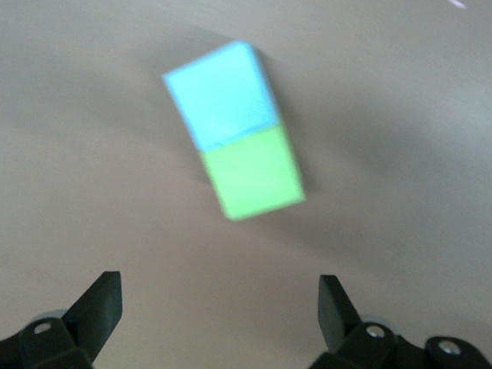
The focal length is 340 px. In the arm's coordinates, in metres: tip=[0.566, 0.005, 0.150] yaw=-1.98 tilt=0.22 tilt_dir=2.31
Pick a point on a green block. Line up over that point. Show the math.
Green block: at (253, 173)
Where the gripper would land: (239, 209)
Offset right in the picture ≈ 0.011 m
Offset up in the picture ≈ 0.030 m
Picture right, in the arm's axes = (cos(yaw), sin(yaw)) = (cos(-1.98), sin(-1.98)) = (-0.398, -0.917)
Picture up, in the arm's axes = (-sin(yaw), cos(yaw)) = (0.917, -0.398)
Move = offset right × picture right + offset up × picture up = 0.011 × (-0.398, -0.917) + 0.030 × (0.917, -0.398) = (0.023, -0.022) m
New position = tip + move = (0.566, 0.005) + (0.023, -0.022) = (0.589, -0.017) m
Distance to move = √(0.023² + (-0.022)²) = 0.032 m
Lined up already (within 0.02 m)? 0.032 ≥ 0.02, so no
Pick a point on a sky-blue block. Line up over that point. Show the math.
Sky-blue block: at (220, 92)
Where the gripper would land: (239, 209)
Offset right in the picture ≈ -0.012 m
Offset up in the picture ≈ 0.090 m
Picture right, in the arm's axes = (cos(yaw), sin(yaw)) = (cos(-1.98), sin(-1.98)) = (-0.398, -0.917)
Picture up, in the arm's axes = (-sin(yaw), cos(yaw)) = (0.917, -0.398)
Move = offset right × picture right + offset up × picture up = -0.012 × (-0.398, -0.917) + 0.090 × (0.917, -0.398) = (0.087, -0.025) m
New position = tip + move = (0.566, 0.005) + (0.087, -0.025) = (0.653, -0.020) m
Distance to move = √(0.087² + (-0.025)²) = 0.091 m
Lined up already (within 0.02 m)? 0.091 ≥ 0.02, so no
